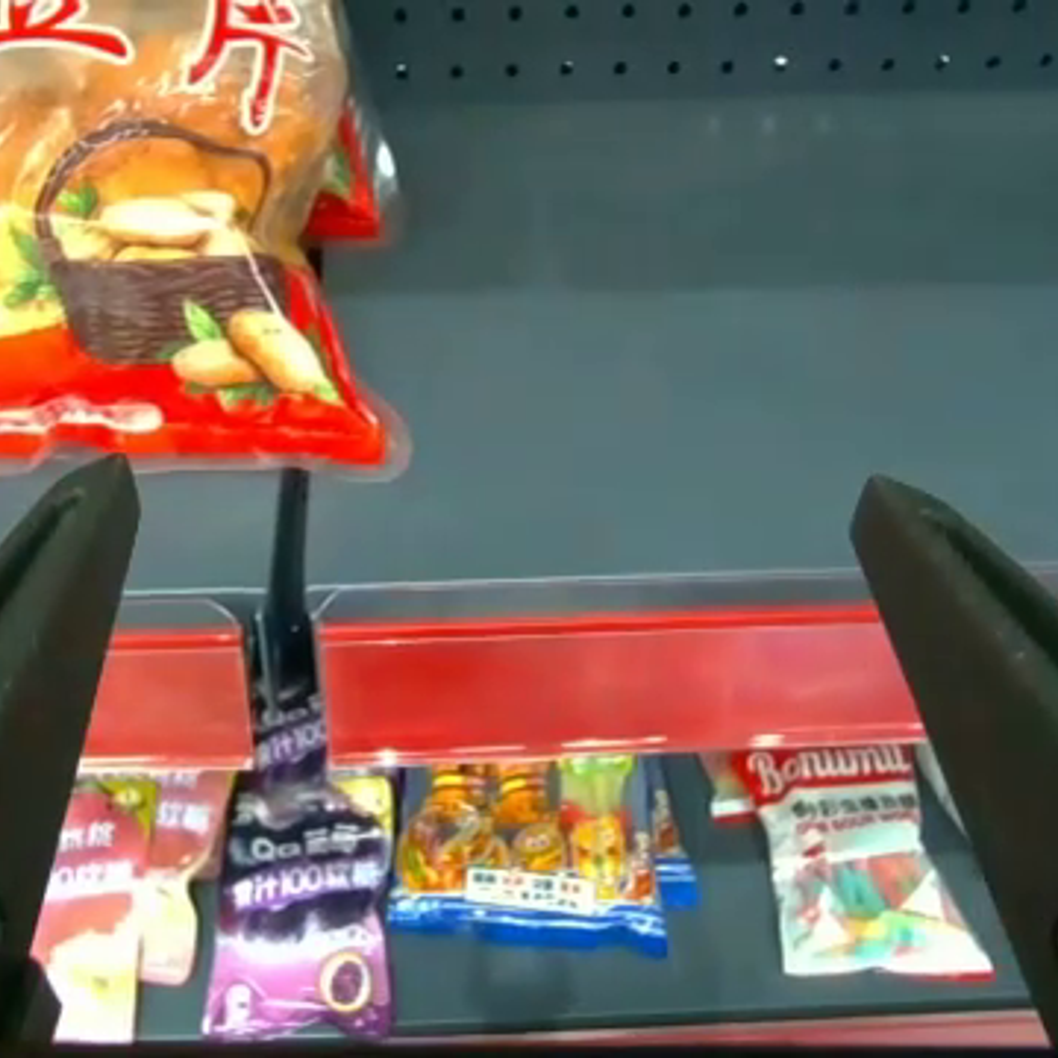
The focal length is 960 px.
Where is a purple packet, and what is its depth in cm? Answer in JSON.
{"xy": [298, 971], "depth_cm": 56.7}
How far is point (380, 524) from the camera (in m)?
0.263
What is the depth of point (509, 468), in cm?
27.8
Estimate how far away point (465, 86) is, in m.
0.429
